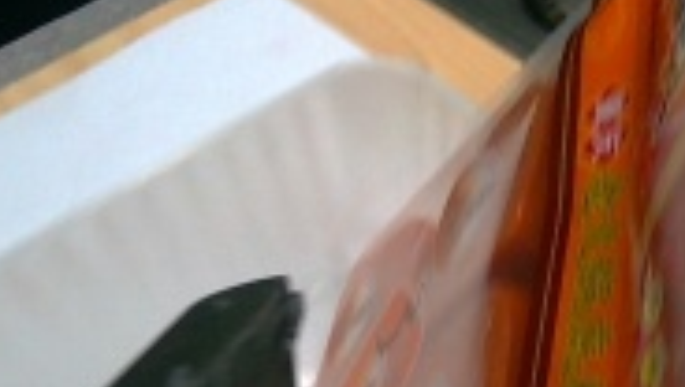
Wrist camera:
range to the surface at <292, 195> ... 30.4 cm
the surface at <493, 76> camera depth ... 42.6 cm
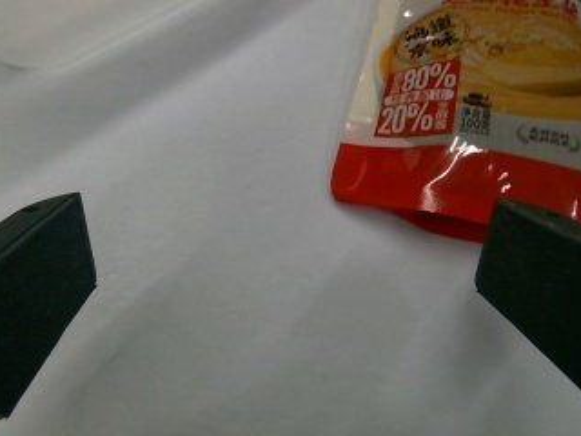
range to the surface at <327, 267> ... 12.2 cm
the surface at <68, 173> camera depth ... 13.4 cm
